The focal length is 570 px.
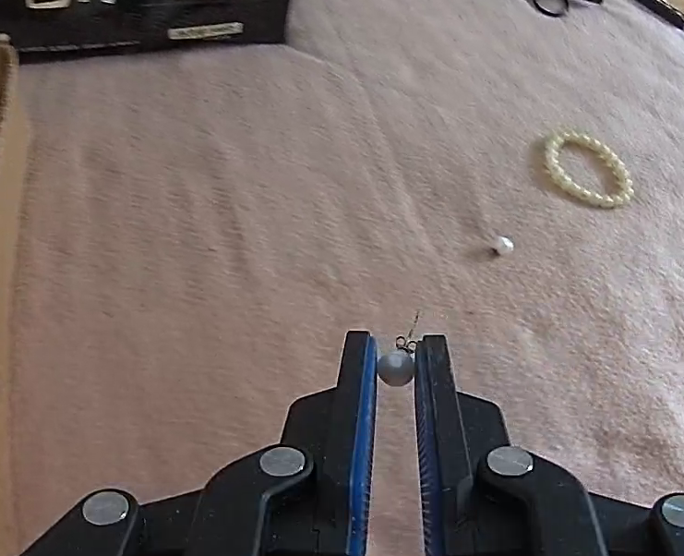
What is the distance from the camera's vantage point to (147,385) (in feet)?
0.74

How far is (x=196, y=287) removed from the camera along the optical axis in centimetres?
25.3

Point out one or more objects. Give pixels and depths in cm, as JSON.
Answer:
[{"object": "cardboard box", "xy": [2, 215], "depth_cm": 21.0}, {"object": "pearl earring", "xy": [394, 368], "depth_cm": 12.2}]

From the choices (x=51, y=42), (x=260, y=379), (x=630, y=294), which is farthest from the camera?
(x=51, y=42)

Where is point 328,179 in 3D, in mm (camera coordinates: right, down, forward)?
(-7, -52, 297)

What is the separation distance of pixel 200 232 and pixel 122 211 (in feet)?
0.14

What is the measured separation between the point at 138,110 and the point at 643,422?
0.32 meters

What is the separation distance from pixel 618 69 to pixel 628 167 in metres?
0.13

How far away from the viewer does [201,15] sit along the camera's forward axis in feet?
1.07

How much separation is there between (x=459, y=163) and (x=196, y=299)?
16.6cm

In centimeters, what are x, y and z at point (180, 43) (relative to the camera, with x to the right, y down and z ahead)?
(-10.9, -15.1, 34.2)

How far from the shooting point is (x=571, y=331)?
263 millimetres

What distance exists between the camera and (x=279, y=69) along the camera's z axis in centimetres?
34.5

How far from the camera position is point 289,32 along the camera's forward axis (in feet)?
1.22

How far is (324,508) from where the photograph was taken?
0.08m

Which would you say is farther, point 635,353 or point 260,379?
point 635,353

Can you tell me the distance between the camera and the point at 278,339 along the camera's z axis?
9.61 inches

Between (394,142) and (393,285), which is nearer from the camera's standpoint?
(393,285)
